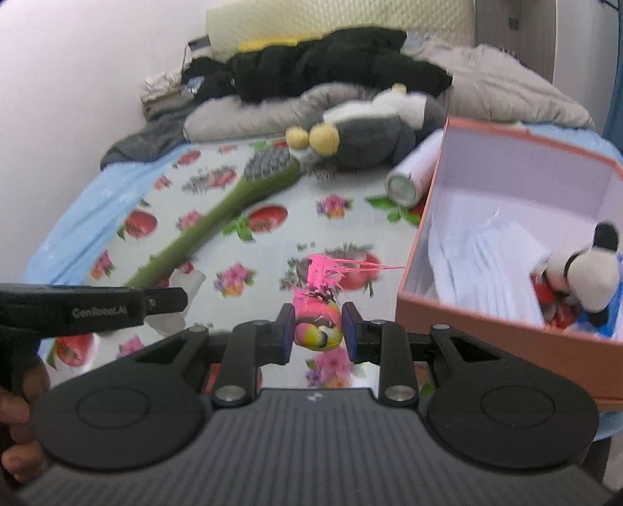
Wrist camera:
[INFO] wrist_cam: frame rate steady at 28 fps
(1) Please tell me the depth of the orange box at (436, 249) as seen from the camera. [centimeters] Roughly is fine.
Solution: 33cm
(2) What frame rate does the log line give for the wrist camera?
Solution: The log line gives a frame rate of 28 fps.
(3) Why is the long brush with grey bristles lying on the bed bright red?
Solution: The brush isn't red; its handle is green.
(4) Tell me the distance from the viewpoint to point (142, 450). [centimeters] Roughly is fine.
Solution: 3cm
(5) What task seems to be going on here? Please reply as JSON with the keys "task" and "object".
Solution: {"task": "picking up or holding an object with a gripper above a bed", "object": "small colourful item with pink strands"}
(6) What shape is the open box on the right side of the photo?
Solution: The open box is rectangular.
